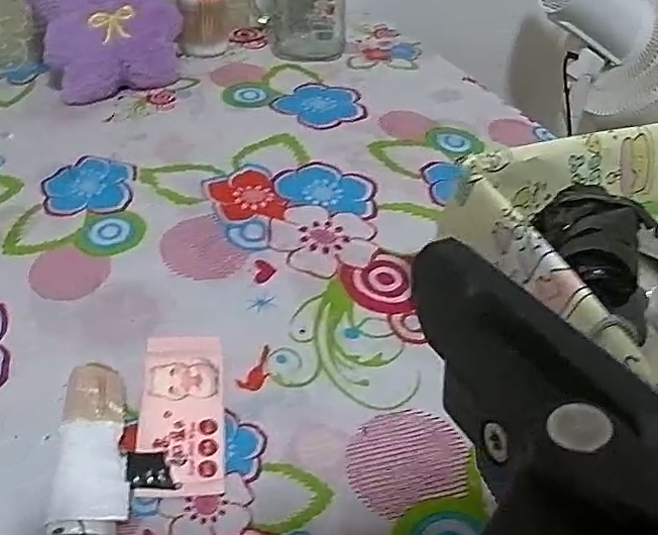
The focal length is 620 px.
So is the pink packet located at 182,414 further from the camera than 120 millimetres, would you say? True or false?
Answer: True
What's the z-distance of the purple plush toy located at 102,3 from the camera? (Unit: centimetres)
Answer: Its depth is about 51.2 centimetres.
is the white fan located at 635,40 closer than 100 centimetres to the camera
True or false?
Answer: True
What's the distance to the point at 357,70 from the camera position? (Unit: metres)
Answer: Close to 0.616 metres.
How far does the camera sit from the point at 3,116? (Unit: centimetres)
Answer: The camera is 52.5 centimetres from the point at 3,116.
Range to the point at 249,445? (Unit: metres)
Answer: The depth is 0.280 metres.
